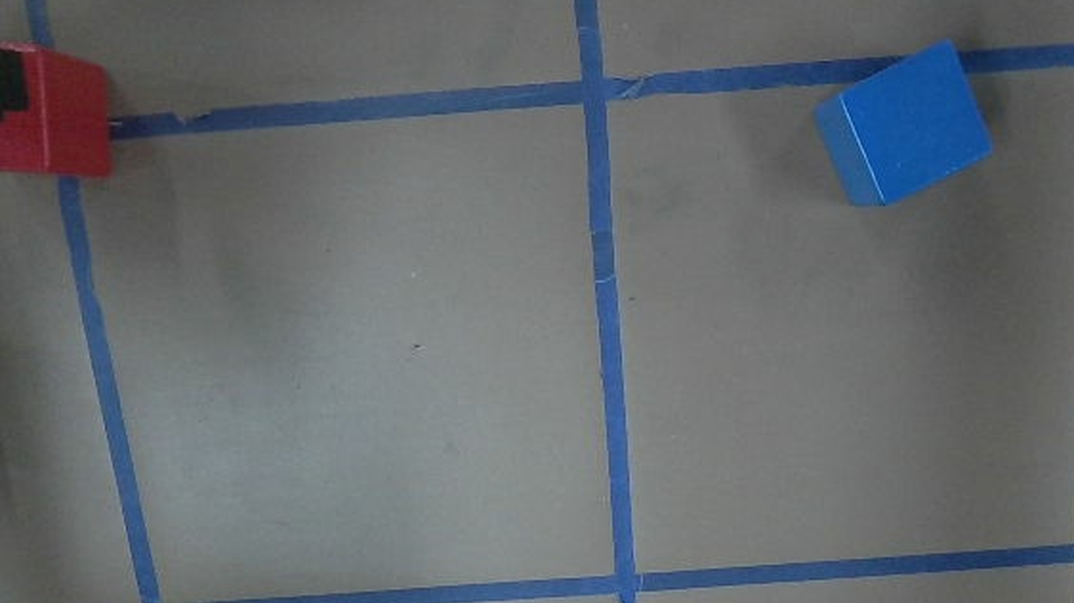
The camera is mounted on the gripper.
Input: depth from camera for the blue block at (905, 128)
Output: Looks like 35.5 cm.
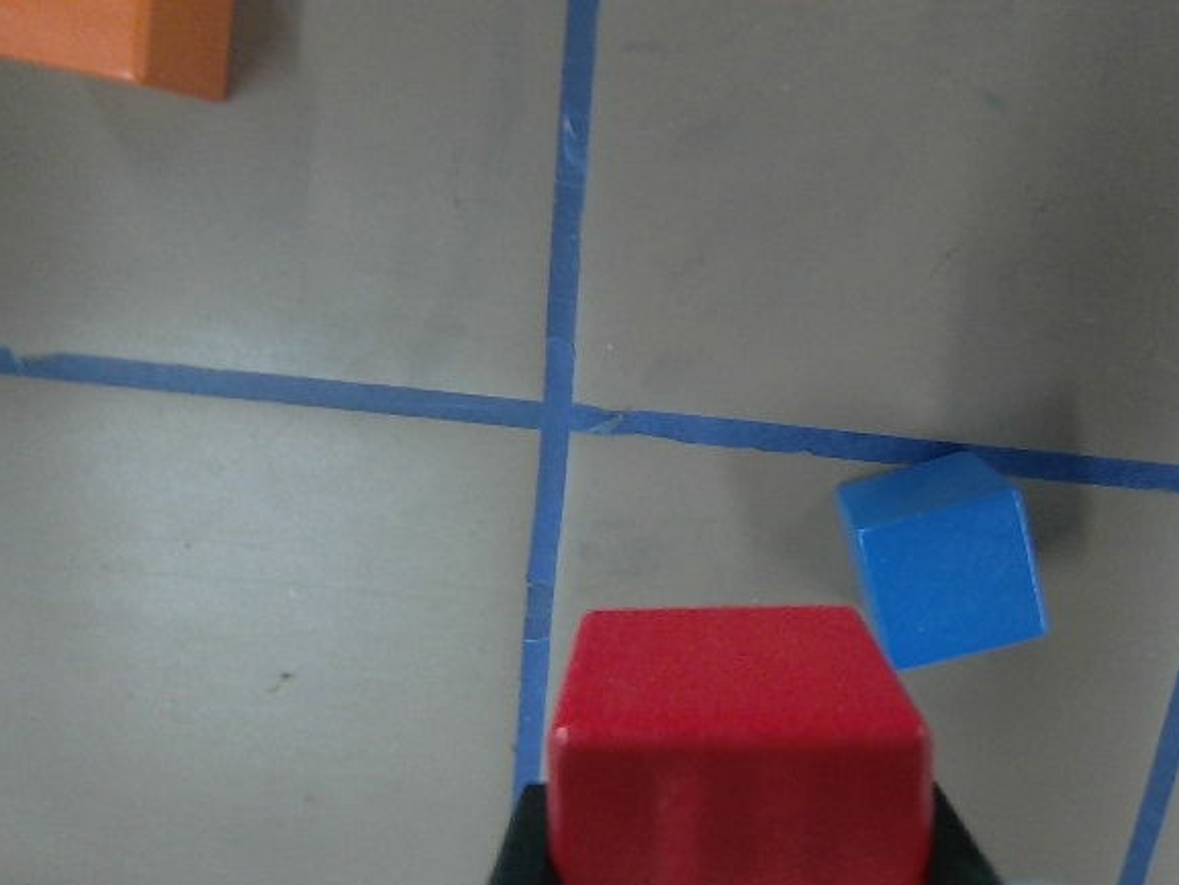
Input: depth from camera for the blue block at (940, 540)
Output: Looks like 27.9 cm.
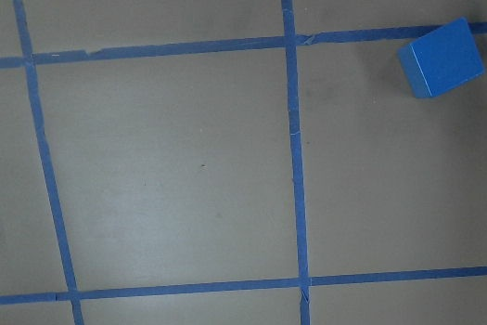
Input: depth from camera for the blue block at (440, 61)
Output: Looks like 35.3 cm.
